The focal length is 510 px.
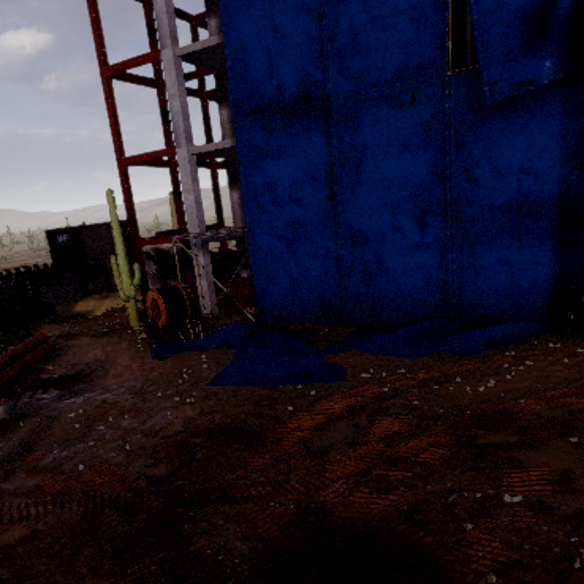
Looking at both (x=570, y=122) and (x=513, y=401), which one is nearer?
(x=513, y=401)

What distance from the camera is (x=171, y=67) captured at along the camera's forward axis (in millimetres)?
23531

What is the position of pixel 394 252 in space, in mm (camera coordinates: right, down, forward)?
(3668, -1293, 18746)

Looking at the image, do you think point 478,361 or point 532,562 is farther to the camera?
point 478,361

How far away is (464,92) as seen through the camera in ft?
55.7

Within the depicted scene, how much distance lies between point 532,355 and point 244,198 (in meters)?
12.3

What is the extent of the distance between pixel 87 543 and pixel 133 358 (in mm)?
11286

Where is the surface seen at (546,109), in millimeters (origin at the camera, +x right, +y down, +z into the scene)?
(7455, -5192, 16096)

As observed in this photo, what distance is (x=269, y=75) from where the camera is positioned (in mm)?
19711

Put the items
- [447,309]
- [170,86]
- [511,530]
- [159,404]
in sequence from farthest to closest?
1. [170,86]
2. [447,309]
3. [159,404]
4. [511,530]

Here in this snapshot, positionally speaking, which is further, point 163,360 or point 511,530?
point 163,360

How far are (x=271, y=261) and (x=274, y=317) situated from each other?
2317mm

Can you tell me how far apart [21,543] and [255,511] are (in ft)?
12.7

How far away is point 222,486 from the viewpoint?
8.65m

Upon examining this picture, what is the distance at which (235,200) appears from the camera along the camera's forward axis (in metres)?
27.9

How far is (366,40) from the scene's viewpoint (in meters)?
18.0

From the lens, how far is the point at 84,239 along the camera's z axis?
34809 mm

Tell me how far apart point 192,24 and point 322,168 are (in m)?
18.0

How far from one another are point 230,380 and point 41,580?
8.19 meters

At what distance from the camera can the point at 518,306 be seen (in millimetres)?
17227

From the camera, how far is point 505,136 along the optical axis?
1666 cm

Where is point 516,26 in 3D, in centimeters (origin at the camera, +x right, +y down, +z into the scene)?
(632, -735, 1581)

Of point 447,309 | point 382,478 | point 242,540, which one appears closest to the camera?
point 242,540
